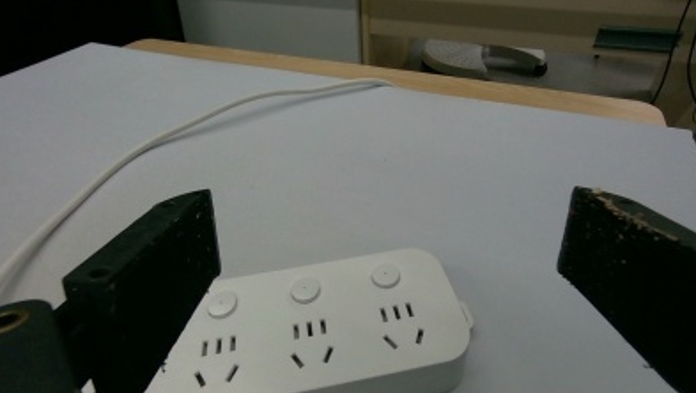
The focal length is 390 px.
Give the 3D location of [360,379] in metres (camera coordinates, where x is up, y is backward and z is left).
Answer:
(-0.077, -0.160, -0.005)

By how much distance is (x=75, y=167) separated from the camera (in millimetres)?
353

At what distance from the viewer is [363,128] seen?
385 mm

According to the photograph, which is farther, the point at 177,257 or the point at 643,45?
the point at 643,45

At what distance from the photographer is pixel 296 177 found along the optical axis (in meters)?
0.32

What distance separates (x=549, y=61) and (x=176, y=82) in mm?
1759

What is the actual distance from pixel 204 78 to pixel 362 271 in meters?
0.41

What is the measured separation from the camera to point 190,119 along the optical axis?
39.5cm

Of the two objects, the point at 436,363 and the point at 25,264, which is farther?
the point at 25,264

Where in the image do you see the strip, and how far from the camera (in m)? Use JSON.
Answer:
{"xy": [319, 339], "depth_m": 0.175}

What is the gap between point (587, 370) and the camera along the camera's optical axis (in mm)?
186

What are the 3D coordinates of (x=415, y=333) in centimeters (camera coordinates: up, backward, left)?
(-6.2, -17.4, -3.1)

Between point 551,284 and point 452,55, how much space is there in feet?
5.52

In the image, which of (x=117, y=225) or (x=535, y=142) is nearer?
(x=117, y=225)

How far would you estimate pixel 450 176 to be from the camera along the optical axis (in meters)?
0.32

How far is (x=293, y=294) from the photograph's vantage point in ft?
0.63

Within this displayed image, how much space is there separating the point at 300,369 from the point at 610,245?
5.13 inches

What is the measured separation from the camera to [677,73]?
1099 millimetres
